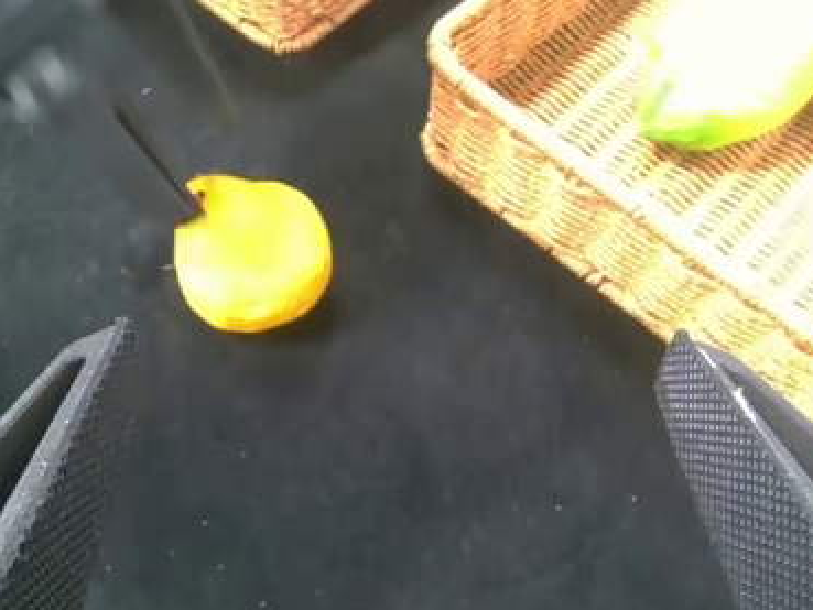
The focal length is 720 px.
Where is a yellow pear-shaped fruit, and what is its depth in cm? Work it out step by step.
Location: (250, 252)
Endpoints: (172, 253), (331, 253)
Size in pixels = 331 - 172 = 159 px
True size ≈ 7.2 cm
Distance = focal length * true size / size in pixels = 720 * 7.2 / 159 = 32.6 cm
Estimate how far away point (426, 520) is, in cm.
31.6
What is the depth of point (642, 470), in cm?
32.2
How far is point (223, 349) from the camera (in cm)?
35.4
